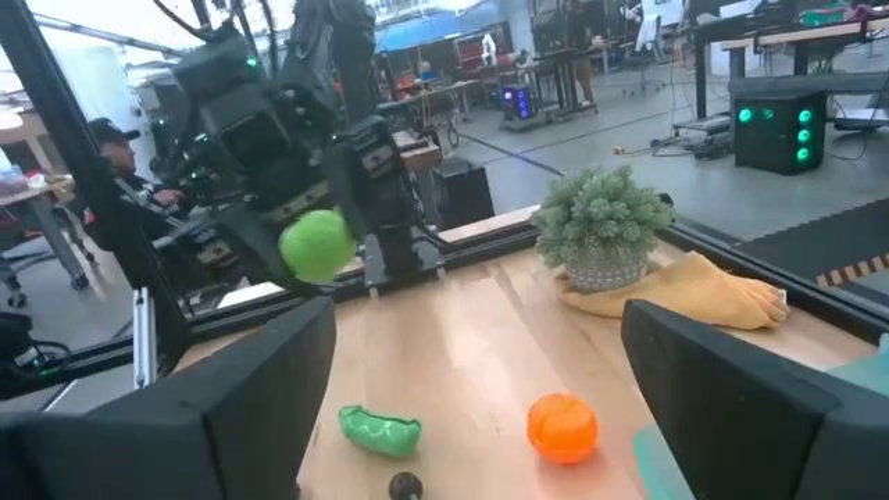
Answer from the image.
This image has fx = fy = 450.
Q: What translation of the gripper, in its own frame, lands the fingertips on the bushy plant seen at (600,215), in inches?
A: 5.9 inches to the right, then 3.0 inches down, then 13.5 inches forward.
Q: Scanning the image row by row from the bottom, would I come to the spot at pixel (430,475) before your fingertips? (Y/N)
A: Y.
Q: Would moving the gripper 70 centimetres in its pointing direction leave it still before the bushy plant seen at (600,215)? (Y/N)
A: N.
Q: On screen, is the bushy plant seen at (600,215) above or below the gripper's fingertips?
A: Above.
